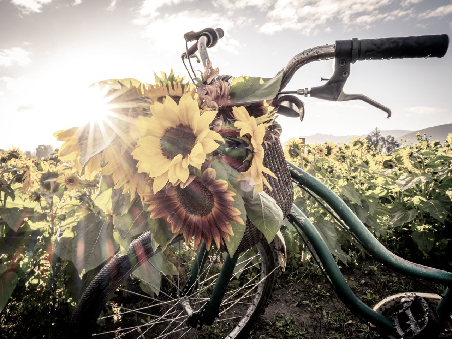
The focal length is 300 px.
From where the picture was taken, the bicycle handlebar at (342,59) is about 487 mm away.
